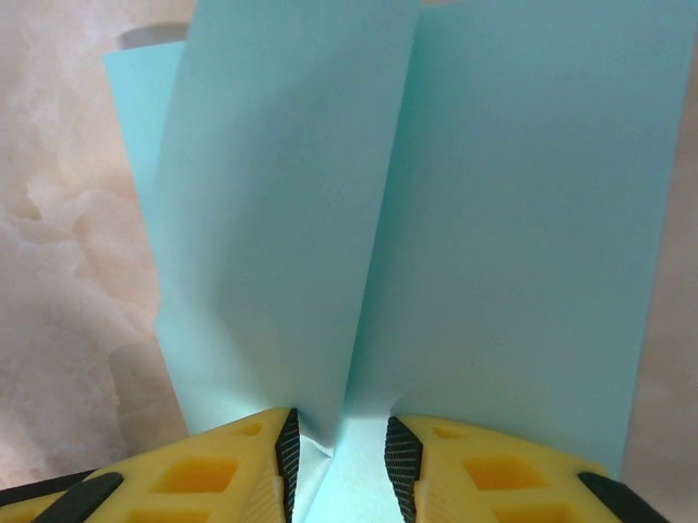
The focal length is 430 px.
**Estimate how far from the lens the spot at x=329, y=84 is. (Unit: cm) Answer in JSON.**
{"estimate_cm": 6.9}

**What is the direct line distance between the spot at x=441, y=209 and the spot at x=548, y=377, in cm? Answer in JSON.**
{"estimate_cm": 3.4}

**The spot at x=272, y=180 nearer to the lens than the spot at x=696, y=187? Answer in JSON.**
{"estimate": false}

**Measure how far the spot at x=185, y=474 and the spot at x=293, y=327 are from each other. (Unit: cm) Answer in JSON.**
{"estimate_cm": 3.2}

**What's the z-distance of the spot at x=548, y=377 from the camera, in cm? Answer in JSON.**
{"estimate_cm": 7.3}

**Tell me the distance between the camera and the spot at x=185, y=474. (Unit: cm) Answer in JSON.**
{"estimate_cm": 7.1}

